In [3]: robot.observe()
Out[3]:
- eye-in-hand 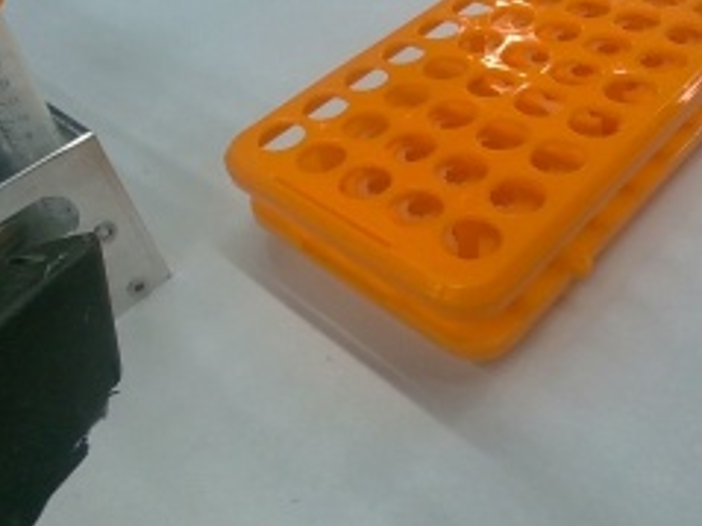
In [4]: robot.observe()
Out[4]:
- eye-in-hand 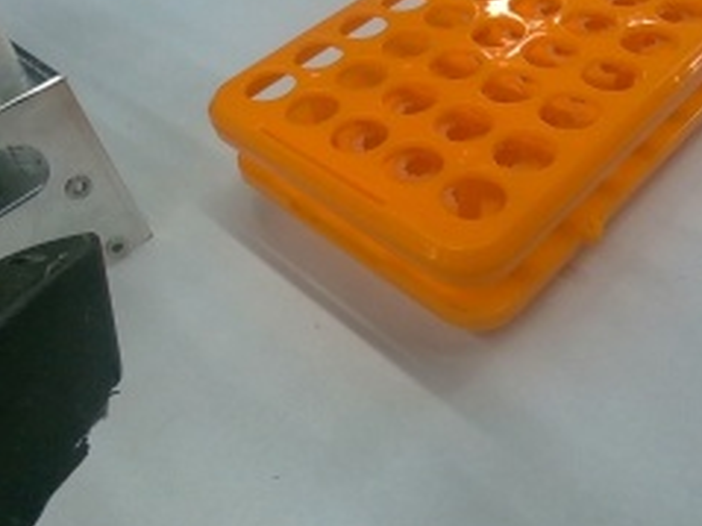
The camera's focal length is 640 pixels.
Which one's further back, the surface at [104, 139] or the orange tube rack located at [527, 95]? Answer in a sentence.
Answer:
Checking the surface at [104, 139] against the orange tube rack located at [527, 95], the farther from the camera turns out to be the surface at [104, 139].
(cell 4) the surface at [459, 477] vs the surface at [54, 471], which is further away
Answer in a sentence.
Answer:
Between the surface at [459, 477] and the surface at [54, 471], the one lying at greater depth is the surface at [459, 477].
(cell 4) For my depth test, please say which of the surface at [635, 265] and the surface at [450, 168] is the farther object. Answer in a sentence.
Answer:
Comparing the surface at [450, 168] and the surface at [635, 265], the more distant object is the surface at [635, 265].
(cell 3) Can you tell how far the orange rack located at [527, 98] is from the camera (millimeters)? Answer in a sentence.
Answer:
The distance between the camera and the orange rack located at [527, 98] comes out to 232 mm.
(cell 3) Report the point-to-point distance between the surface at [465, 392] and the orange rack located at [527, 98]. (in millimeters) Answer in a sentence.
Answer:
The vector from the surface at [465, 392] to the orange rack located at [527, 98] has a length of 109 mm.
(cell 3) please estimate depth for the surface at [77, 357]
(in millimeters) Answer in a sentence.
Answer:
The surface at [77, 357] lies at roughly 72 mm from the camera.
